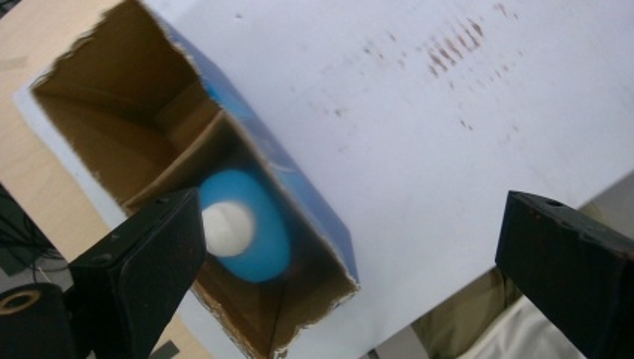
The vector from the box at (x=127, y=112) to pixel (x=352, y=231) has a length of 28 centimeters.
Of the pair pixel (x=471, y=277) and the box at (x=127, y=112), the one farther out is pixel (x=471, y=277).
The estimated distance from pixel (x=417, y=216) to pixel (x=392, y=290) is 10 centimeters.
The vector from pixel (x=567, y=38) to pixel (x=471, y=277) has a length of 30 centimeters.
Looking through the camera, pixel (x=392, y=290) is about 40 centimeters away.
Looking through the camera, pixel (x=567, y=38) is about 37 centimeters away.
